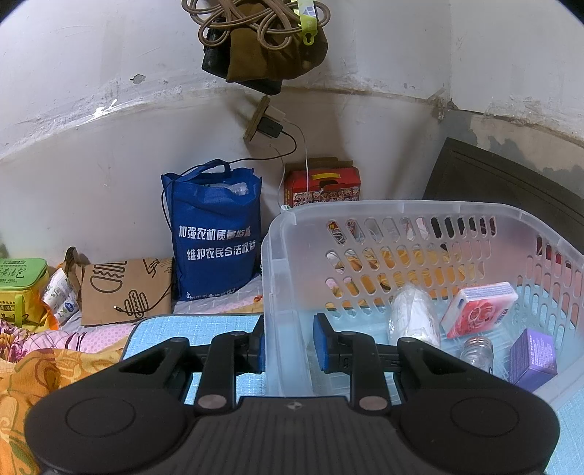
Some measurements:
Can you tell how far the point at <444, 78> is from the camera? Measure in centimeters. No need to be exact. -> 86 cm from the camera.
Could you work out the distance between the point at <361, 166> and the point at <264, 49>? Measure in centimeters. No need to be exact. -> Somewhere around 62 cm.
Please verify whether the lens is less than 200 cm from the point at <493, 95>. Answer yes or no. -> yes
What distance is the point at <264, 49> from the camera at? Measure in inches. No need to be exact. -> Maybe 17 in.
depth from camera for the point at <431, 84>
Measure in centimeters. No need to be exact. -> About 86 cm.
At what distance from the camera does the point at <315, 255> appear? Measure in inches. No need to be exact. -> Approximately 9 in.
